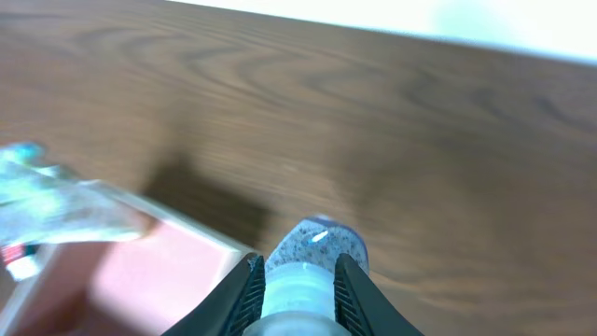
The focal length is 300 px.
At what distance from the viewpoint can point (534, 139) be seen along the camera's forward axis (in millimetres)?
374

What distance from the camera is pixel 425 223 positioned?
36.5 cm

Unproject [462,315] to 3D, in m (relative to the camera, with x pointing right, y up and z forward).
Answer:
(0.186, -0.166, 0.334)

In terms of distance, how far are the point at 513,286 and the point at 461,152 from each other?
162 millimetres

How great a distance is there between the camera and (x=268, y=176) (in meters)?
0.404

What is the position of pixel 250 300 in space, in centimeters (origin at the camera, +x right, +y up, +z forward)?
(-1.2, -3.5, 7.8)

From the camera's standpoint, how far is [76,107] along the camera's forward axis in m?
0.471

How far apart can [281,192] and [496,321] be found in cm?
28.4

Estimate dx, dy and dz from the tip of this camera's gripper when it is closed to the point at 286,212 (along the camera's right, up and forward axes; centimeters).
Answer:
(-1.1, -2.4, 29.4)

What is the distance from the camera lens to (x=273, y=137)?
41.8cm

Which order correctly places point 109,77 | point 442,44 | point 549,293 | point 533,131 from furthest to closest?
point 109,77 > point 442,44 > point 533,131 > point 549,293

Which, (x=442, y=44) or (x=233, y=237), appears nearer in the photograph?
(x=233, y=237)

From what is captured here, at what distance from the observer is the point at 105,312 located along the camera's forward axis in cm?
38.2

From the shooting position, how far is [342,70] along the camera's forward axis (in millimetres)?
432

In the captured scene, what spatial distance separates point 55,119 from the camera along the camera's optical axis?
0.471 meters

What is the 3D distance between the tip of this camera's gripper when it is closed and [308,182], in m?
0.302

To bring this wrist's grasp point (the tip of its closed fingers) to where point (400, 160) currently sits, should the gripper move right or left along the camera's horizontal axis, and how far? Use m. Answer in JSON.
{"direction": "right", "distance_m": 0.135}

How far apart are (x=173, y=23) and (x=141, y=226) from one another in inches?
12.91

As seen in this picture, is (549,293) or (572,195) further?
(572,195)

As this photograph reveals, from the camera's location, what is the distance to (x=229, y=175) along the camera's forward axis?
0.412 metres

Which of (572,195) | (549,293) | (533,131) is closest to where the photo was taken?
(549,293)

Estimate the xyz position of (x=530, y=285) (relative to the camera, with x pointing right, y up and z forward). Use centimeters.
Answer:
(26.1, -13.2, 33.4)

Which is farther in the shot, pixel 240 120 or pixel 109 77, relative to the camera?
pixel 109 77

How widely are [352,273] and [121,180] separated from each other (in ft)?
1.440

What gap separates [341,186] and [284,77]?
0.592 ft

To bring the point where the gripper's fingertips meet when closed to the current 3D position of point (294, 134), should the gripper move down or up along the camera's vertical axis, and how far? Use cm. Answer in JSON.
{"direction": "up", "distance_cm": 7.8}

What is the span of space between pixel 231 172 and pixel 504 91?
14.83 inches
